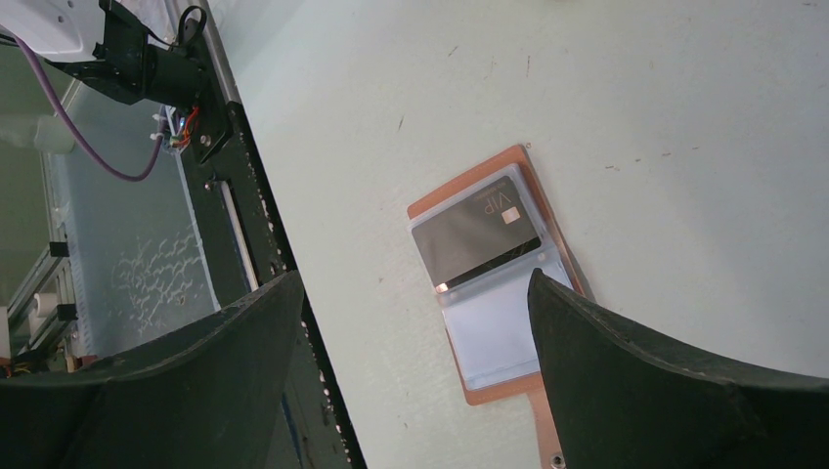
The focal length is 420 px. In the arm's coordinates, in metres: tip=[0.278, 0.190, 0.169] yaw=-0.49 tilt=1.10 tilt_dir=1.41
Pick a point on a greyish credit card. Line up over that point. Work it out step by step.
Greyish credit card: at (482, 234)
Going straight down, the gripper lands at: (544, 282)
Error right in the picture: about -0.038 m
Error up in the picture: about 0.034 m
Picture right, in the arm's axes = (cos(yaw), sin(yaw)) = (cos(-0.49), sin(-0.49)) = (0.882, -0.471)
Picture up, in the arm's axes = (-sin(yaw), cos(yaw)) = (0.471, 0.882)
Move = error right * picture right + error up * picture up = -0.038 * (0.882, -0.471) + 0.034 * (0.471, 0.882) = (-0.018, 0.048) m
Goal = tip + move = (0.278, 0.190) + (-0.018, 0.048) = (0.260, 0.238) m
Length of the move = sqrt((-0.018)^2 + 0.048^2) = 0.051 m
Already lined up (within 0.02 m)? 0.051 >= 0.02, so no
